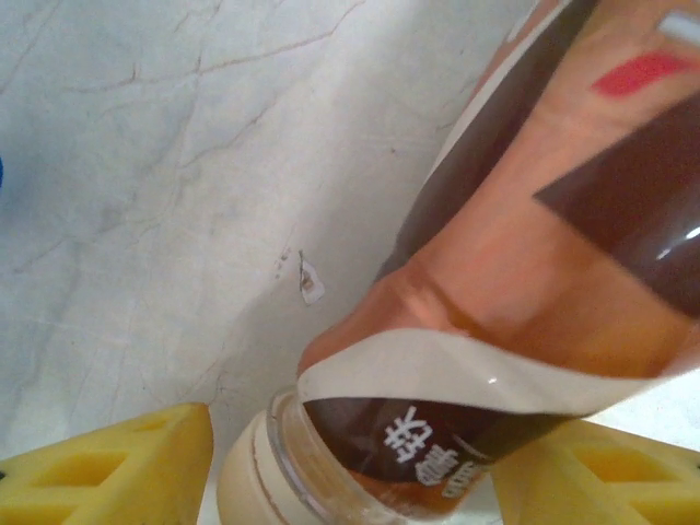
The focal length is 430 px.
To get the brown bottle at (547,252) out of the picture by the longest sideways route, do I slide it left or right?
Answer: left
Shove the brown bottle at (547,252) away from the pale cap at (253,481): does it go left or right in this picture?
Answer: right
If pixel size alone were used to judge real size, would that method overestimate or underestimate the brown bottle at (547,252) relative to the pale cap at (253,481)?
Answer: overestimate
